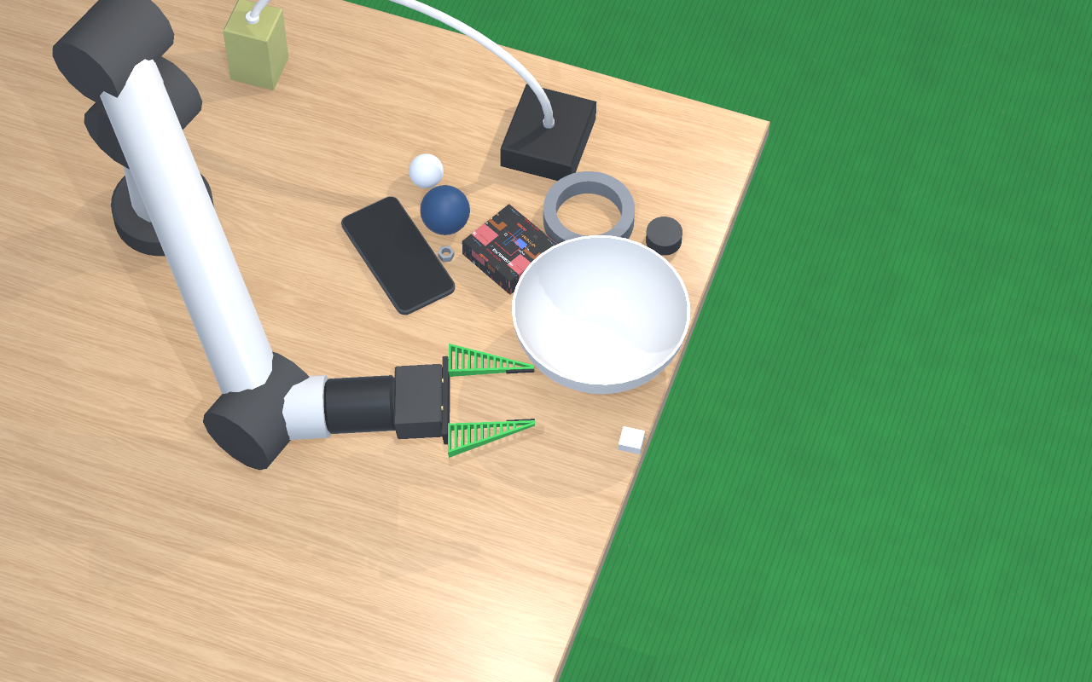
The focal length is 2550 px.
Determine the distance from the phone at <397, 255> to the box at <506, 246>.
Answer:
0.12m
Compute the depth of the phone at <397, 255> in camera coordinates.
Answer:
2.88m
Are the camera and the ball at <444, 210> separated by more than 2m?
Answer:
yes
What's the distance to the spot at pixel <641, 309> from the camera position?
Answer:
2.84m
